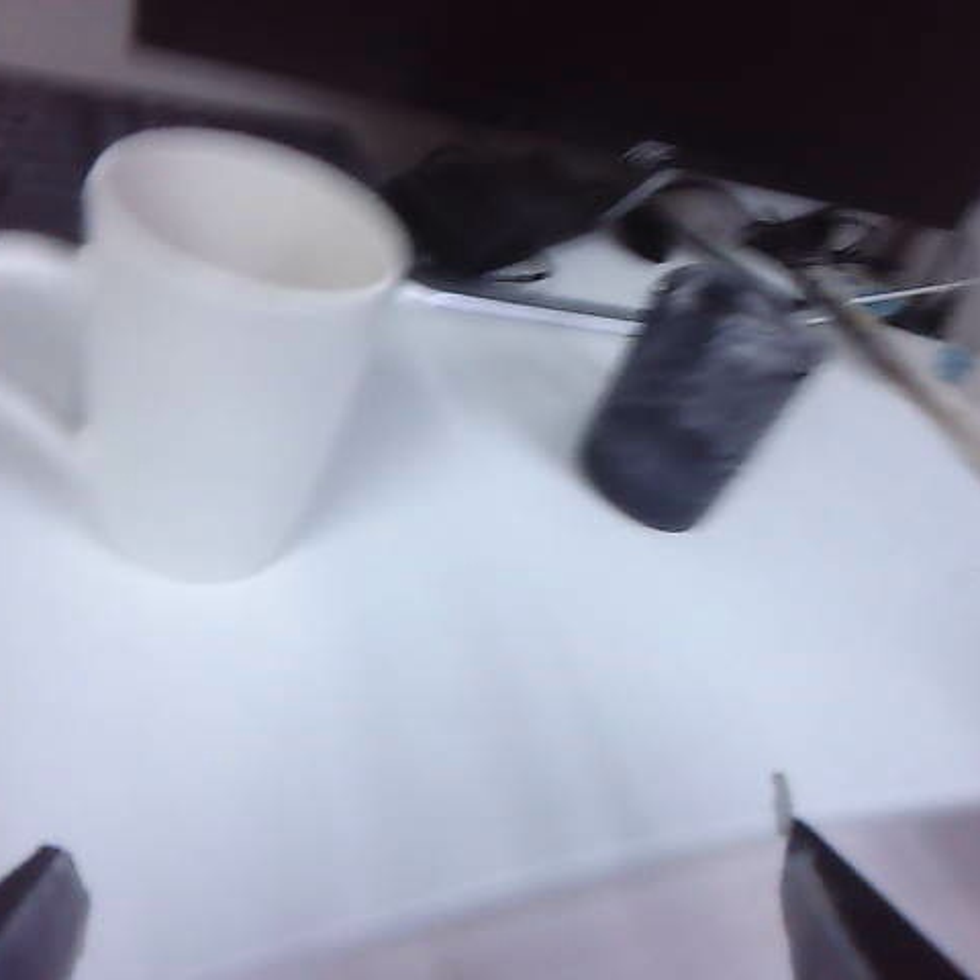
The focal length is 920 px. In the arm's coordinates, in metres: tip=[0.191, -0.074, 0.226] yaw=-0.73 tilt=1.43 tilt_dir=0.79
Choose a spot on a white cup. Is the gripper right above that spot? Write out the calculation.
White cup: at (231, 346)
Spot straight below the gripper: below the picture
Error right in the picture ≈ -0.052 m
Error up in the picture ≈ 0.163 m
Picture right, in the arm's axes = (cos(yaw), sin(yaw)) = (cos(-0.73), sin(-0.73)) = (0.745, -0.667)
Picture up, in the arm's axes = (-sin(yaw), cos(yaw)) = (0.667, 0.745)
Move = error right × picture right + error up × picture up = -0.052 × (0.745, -0.667) + 0.163 × (0.667, 0.745) = (0.070, 0.156) m
Goal = tip + move = (0.191, -0.074) + (0.070, 0.156) = (0.261, 0.082) m
Distance to move = √(0.070² + 0.156²) = 0.171 m
Lined up (within 0.02 m)? 0.171 ≥ 0.02, so no
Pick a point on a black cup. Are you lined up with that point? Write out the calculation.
Black cup: at (689, 401)
Spot straight below the gripper: below the picture
Error right in the picture ≈ 0.114 m
Error up in the picture ≈ 0.272 m
Picture right, in the arm's axes = (cos(yaw), sin(yaw)) = (cos(-0.73), sin(-0.73)) = (0.745, -0.667)
Picture up, in the arm's axes = (-sin(yaw), cos(yaw)) = (0.667, 0.745)
Move = error right × picture right + error up × picture up = 0.114 × (0.745, -0.667) + 0.272 × (0.667, 0.745) = (0.266, 0.127) m
Goal = tip + move = (0.191, -0.074) + (0.266, 0.127) = (0.457, 0.053) m
Distance to move = √(0.266² + 0.127²) = 0.295 m
Lined up (within 0.02 m)? 0.295 ≥ 0.02, so no
